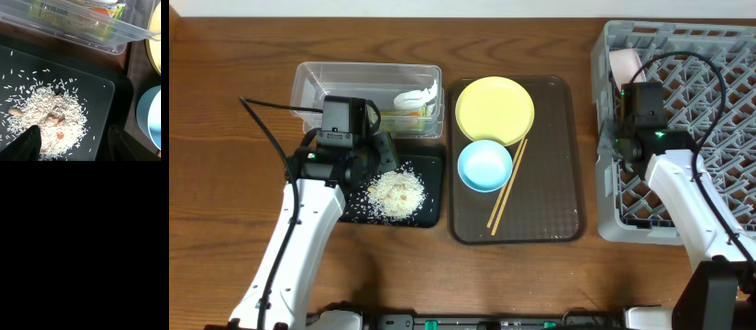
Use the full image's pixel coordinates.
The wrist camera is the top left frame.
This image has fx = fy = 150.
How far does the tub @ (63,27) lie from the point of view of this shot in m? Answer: Approximately 0.220 meters
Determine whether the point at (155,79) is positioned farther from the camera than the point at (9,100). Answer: Yes
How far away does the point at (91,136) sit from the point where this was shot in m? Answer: Approximately 0.252 meters
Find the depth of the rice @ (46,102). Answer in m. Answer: Approximately 0.226 meters
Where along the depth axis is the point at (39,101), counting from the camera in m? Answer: Approximately 0.224 meters
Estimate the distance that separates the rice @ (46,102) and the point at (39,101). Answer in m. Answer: Approximately 0.011 meters
